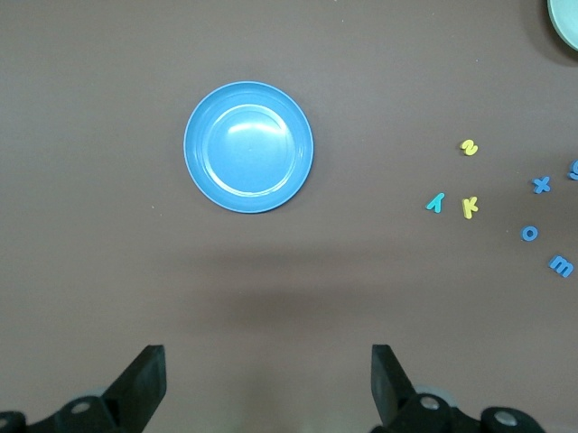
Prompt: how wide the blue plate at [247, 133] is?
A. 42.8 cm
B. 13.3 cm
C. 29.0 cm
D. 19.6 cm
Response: D

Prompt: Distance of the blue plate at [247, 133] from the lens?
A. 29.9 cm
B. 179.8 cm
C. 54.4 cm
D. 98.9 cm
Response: C

